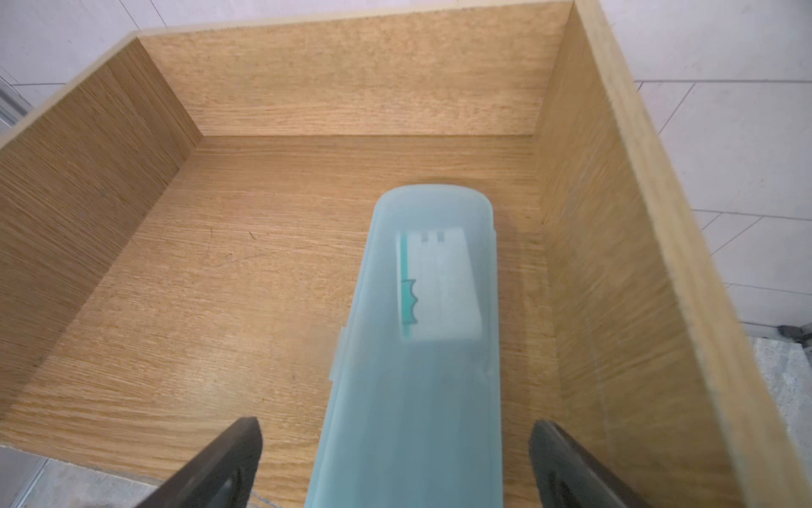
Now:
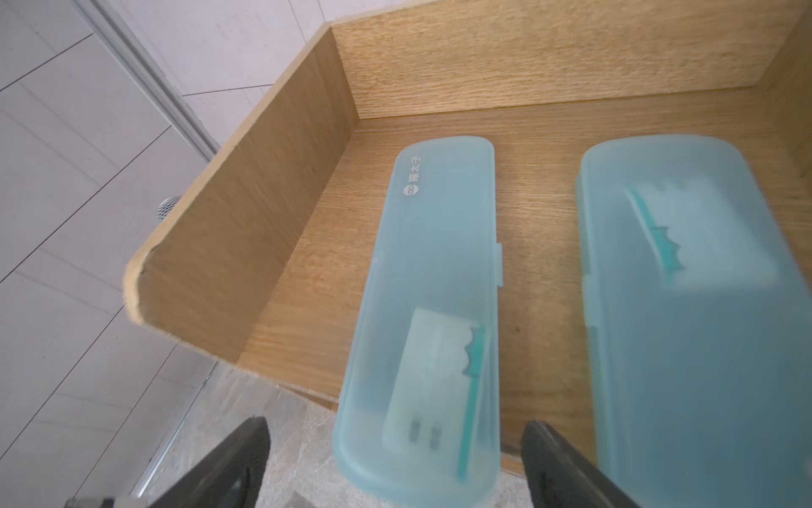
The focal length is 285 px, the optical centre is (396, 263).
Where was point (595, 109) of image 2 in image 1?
[414, 145]
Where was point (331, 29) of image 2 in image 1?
[138, 41]
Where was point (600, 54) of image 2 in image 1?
[408, 96]
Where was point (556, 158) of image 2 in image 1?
[370, 194]
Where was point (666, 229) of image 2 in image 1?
[414, 282]
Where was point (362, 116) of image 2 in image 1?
[204, 133]
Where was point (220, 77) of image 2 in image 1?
[56, 66]
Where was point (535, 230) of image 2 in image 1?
[332, 271]
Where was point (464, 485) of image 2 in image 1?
out of view
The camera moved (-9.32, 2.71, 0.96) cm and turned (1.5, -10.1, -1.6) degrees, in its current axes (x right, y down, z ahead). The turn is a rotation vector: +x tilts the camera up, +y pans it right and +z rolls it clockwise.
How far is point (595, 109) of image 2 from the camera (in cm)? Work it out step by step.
In image 1: (414, 145)
Lens distortion: small, but non-square pixels can throw off triangulation
Estimated depth ≈ 21.3 cm
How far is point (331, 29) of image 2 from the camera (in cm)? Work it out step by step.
In image 1: (138, 41)
Lens distortion: small, but non-square pixels can throw off triangulation
Estimated depth ≈ 23.6 cm
